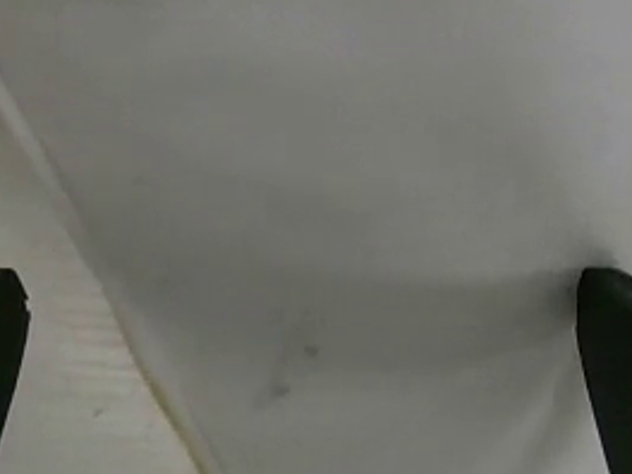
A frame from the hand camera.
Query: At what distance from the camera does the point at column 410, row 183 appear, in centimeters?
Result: I'd say 15.1 centimeters.
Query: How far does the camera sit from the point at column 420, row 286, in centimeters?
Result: It's 15.4 centimeters away.
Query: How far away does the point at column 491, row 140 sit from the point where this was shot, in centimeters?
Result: Roughly 15.5 centimeters.
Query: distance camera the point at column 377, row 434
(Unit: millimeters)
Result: I'd say 161 millimeters.
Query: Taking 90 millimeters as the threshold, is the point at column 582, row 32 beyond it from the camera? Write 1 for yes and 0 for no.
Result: 1
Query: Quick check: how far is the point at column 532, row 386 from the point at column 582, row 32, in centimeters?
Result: Around 6.2 centimeters, point to point.
